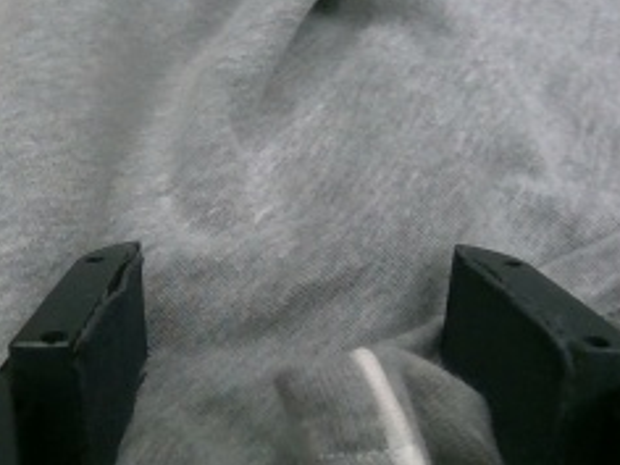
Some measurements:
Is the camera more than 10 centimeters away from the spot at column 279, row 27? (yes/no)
yes
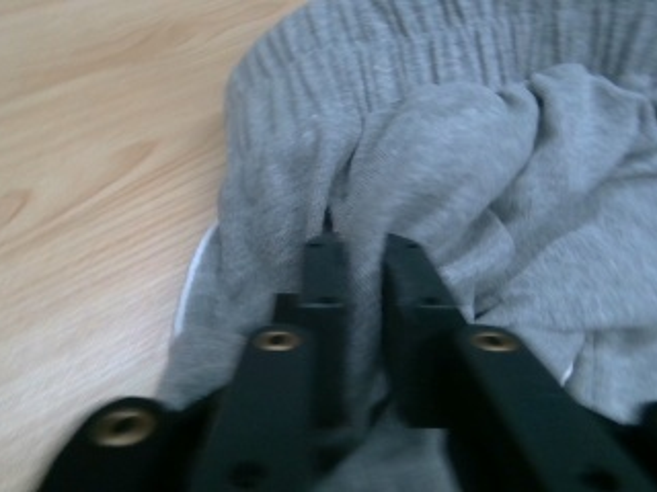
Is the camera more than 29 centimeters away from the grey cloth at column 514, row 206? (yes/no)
no
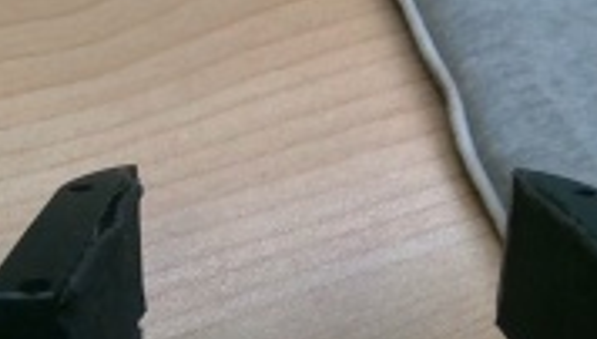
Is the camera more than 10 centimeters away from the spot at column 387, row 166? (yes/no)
yes
